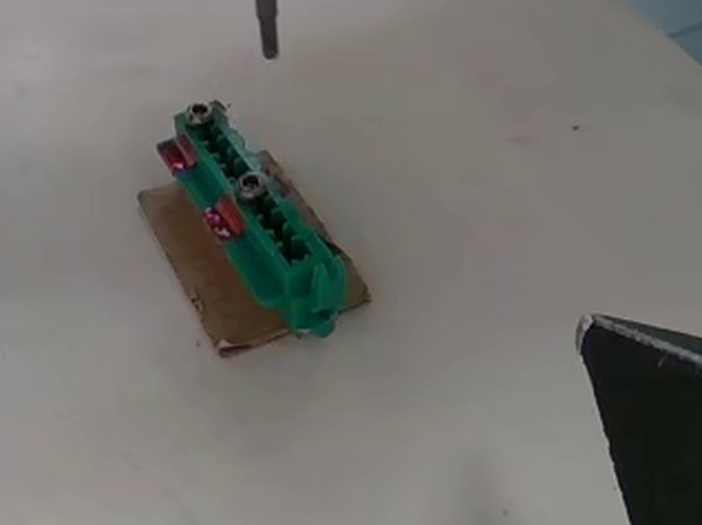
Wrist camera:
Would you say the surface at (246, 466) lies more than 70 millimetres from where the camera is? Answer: Yes
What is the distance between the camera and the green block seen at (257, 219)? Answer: 141 millimetres
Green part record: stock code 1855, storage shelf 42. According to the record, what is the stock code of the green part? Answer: Stock code 1855
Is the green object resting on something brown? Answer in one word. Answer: Yes
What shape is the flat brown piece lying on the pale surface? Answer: The flat brown piece is rectangular.
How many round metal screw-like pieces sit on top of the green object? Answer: There are two round metal pieces on top of it.
